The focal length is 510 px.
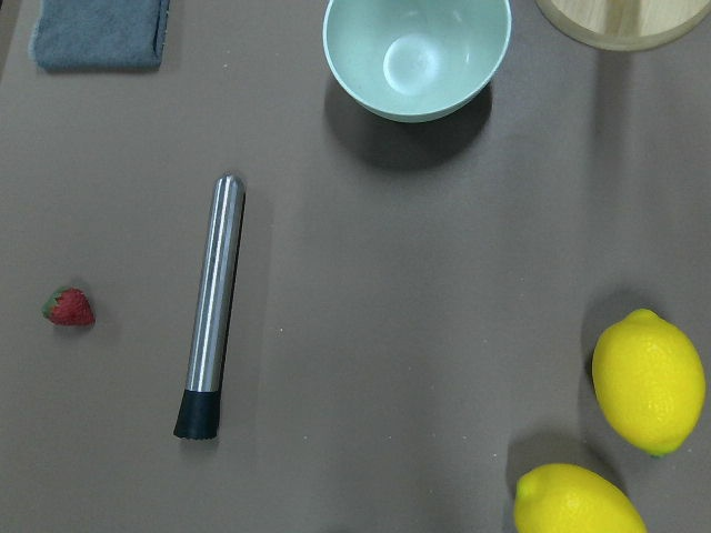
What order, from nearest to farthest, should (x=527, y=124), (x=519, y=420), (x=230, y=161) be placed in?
(x=519, y=420), (x=527, y=124), (x=230, y=161)

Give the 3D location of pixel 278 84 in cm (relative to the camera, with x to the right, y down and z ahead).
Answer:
(-6.7, -15.3, 43.7)

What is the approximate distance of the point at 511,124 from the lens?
40.5 cm

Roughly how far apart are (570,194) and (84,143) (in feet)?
1.35

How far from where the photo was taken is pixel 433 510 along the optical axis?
37.6cm

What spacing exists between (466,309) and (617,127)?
182mm

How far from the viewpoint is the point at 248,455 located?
0.40m

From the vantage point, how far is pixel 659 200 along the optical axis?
38.2cm

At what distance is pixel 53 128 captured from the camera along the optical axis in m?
0.46

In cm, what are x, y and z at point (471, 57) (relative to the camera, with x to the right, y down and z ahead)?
(8.9, -16.0, 39.6)

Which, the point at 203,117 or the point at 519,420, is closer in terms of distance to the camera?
the point at 519,420

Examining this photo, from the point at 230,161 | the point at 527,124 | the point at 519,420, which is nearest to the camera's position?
the point at 519,420

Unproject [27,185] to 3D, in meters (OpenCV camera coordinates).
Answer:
(-0.295, -0.071, 0.458)

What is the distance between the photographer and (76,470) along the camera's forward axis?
1.370 ft

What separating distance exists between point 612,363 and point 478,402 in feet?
0.32

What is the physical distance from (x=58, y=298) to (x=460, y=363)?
32.1cm

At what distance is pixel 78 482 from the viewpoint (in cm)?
41.6

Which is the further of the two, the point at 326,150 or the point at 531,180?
the point at 326,150

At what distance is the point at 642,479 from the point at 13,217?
0.55 m

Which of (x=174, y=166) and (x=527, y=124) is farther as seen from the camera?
(x=174, y=166)

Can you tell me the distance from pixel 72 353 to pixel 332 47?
327 millimetres

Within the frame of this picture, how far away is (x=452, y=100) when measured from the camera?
0.39 metres

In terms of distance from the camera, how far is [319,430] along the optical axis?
39.4cm
